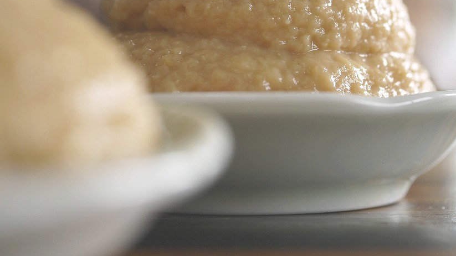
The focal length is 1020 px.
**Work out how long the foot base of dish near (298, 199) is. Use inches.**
~2.4 inches.

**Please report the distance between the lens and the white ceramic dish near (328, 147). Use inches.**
~10.2 inches.

